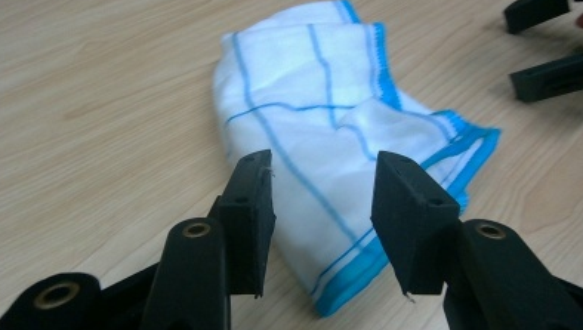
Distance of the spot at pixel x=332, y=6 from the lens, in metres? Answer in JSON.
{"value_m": 0.232}

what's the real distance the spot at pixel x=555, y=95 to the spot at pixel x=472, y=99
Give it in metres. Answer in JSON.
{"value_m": 0.047}

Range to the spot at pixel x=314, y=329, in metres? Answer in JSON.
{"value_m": 0.138}

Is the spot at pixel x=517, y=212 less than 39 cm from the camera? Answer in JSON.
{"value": true}

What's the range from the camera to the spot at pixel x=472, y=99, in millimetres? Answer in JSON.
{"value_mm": 220}

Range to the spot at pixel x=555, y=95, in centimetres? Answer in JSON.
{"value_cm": 20.4}

